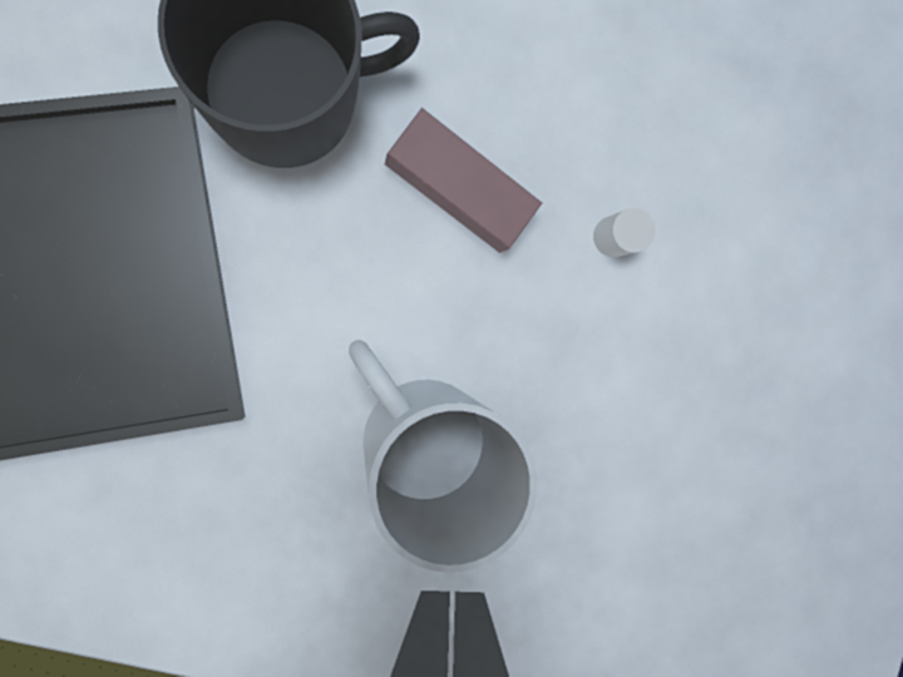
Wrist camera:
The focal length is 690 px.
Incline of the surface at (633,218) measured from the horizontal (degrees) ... 0
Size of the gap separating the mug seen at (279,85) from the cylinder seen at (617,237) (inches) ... 5.4
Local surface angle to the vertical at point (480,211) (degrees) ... 90
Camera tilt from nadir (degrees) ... 9
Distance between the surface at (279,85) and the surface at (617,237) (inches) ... 7.9
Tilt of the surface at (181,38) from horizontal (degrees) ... 89
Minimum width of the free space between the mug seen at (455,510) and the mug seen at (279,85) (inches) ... 3.8
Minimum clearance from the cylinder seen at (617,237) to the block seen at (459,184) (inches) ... 1.6
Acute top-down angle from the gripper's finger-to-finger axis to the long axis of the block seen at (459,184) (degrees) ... 35
